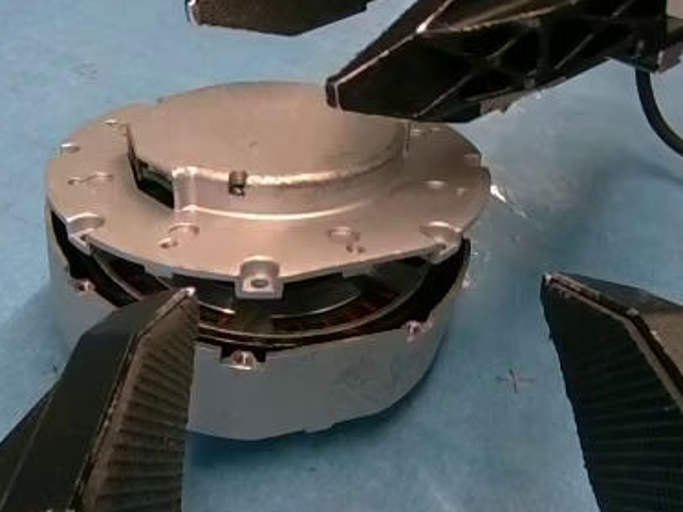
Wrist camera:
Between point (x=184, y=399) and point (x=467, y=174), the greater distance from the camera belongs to point (x=467, y=174).
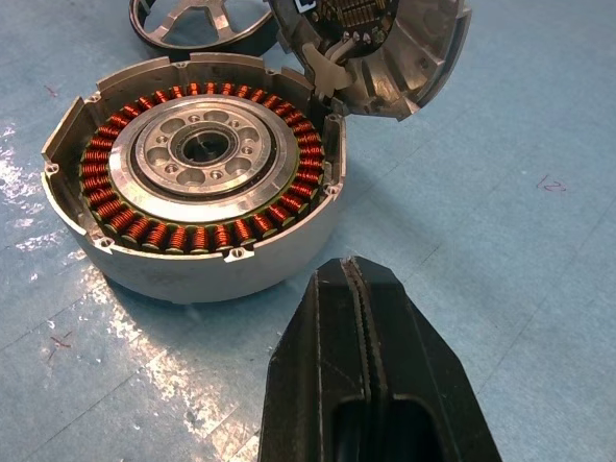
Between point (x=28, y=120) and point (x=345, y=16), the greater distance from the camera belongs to point (x=28, y=120).
